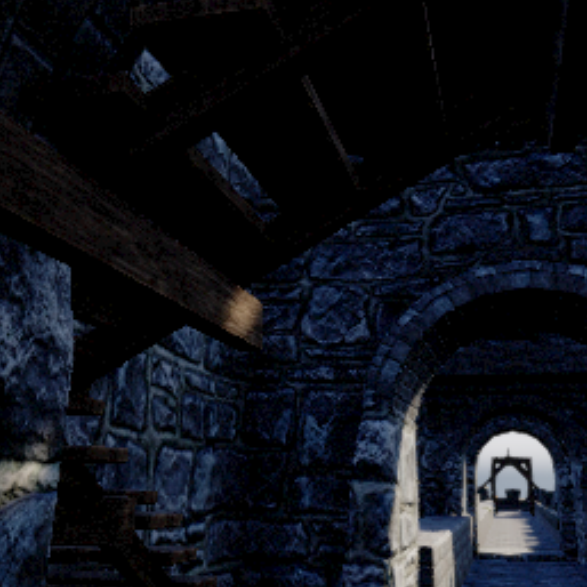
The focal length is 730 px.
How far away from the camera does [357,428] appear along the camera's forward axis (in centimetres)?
763

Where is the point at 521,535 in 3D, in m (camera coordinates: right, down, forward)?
(11.00, 11.42, 35.28)

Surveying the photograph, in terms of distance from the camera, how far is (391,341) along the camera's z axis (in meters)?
7.64

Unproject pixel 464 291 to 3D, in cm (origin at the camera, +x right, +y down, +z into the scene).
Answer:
(180, -5, 755)

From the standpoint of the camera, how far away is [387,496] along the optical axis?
7.20 metres

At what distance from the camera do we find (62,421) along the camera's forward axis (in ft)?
6.53

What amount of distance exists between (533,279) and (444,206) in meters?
1.27

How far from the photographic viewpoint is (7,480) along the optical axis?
68.6 inches

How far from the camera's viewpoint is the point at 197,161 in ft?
6.87

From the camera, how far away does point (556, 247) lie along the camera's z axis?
24.6 ft

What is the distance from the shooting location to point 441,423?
18961mm

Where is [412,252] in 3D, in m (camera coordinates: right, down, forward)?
(1.32, -0.47, 7.91)

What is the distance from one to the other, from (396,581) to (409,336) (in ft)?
7.74

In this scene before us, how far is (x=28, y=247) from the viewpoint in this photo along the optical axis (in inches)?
71.9
